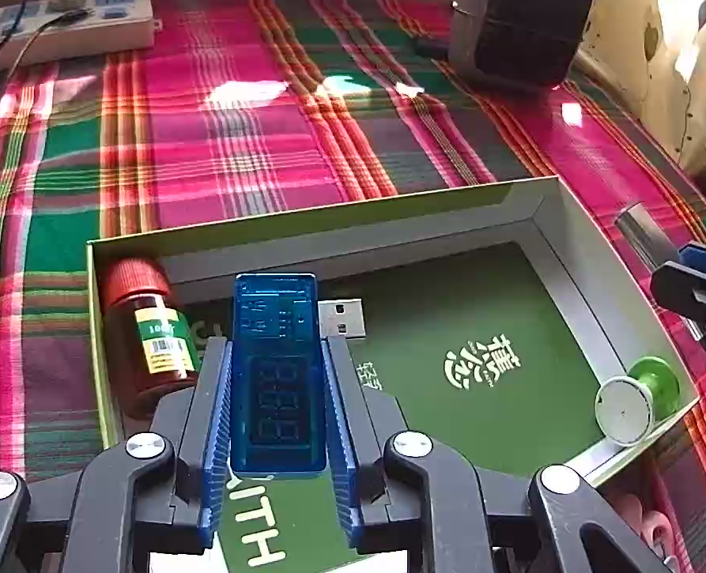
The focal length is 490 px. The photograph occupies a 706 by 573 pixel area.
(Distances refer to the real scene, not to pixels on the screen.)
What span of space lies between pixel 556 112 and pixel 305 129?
9.39 inches

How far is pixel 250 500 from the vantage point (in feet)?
0.51

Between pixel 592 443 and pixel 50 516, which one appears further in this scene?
pixel 592 443

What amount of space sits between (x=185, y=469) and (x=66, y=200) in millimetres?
193

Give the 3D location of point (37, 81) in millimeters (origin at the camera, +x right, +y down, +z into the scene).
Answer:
(-215, -138, 262)

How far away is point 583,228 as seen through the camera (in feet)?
0.80

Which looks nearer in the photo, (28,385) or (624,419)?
(28,385)

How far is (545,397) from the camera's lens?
21.0cm

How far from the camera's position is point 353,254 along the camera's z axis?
0.23 m

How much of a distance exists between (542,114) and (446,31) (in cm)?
14.2

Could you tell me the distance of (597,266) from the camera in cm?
24.0

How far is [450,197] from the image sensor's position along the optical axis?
226 mm

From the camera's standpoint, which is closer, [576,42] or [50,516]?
[50,516]

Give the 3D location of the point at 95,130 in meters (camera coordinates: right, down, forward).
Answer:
(-0.147, -0.089, 0.242)

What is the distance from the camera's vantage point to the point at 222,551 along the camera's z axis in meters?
0.14

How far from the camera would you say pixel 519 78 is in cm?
36.3

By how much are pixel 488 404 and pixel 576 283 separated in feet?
0.33

